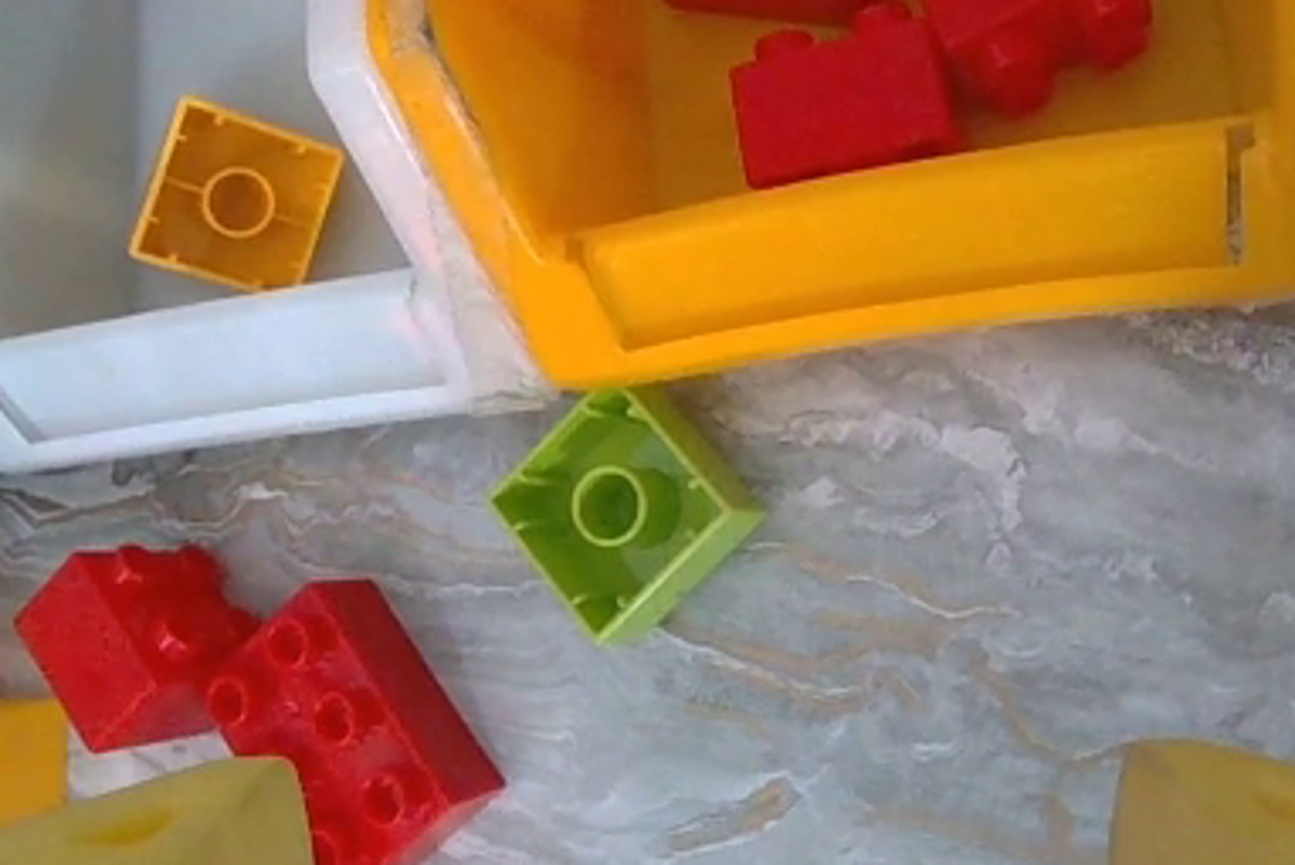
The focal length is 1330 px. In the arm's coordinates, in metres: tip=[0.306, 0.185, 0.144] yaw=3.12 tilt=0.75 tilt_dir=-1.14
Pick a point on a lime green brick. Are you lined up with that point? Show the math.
Lime green brick: pixel (622, 507)
Where the gripper would land if it went straight down: (1014, 698)
Error right in the picture: about -0.061 m
Error up in the picture: about 0.032 m
Picture right, in the arm's axes = (cos(yaw), sin(yaw)) = (cos(3.12), sin(3.12)) = (-1.000, 0.022)
Picture up, in the arm's axes = (-sin(yaw), cos(yaw)) = (-0.022, -1.000)
Move = error right * picture right + error up * picture up = -0.061 * (-1.000, 0.022) + 0.032 * (-0.022, -1.000) = (0.060, -0.033) m
New position = tip + move = (0.306, 0.185) + (0.060, -0.033) = (0.366, 0.152) m
Distance to move = sqrt(0.060^2 + (-0.033)^2) = 0.068 m
Lined up (within 0.02 m)? 0.068 >= 0.02, so no
